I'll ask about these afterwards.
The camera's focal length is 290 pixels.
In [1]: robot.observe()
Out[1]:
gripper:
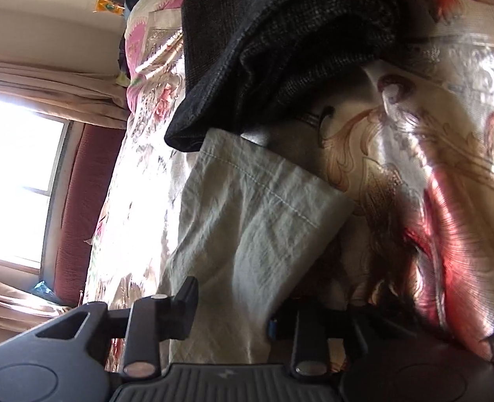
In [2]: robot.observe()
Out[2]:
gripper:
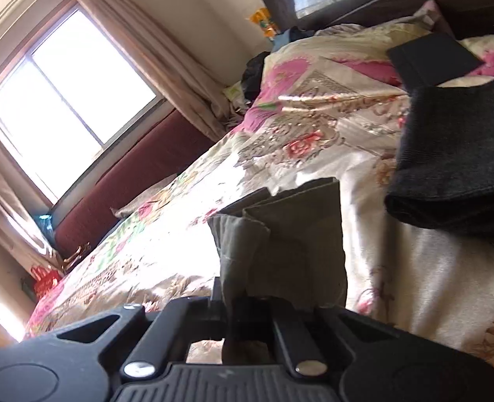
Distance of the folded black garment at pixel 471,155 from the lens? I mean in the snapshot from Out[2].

Approximately 0.202 m.

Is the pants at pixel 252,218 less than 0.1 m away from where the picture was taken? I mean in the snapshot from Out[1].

no

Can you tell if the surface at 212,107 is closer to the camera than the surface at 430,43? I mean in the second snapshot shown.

no

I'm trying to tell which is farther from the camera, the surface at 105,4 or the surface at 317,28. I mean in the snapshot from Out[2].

The surface at 105,4 lies farther out.

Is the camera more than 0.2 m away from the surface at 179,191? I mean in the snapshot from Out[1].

yes

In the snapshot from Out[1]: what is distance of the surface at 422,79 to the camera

0.083 m from the camera.

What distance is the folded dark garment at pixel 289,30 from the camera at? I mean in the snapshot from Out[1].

Looks like 0.101 m.

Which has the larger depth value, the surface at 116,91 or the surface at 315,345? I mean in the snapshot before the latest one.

the surface at 116,91

